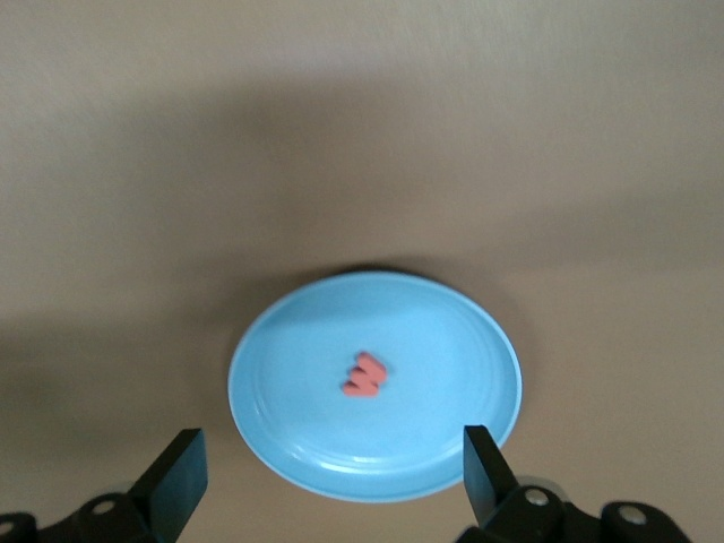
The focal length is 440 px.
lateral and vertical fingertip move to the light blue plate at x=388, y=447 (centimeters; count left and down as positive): [-3, 9]
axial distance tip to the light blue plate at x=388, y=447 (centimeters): 16
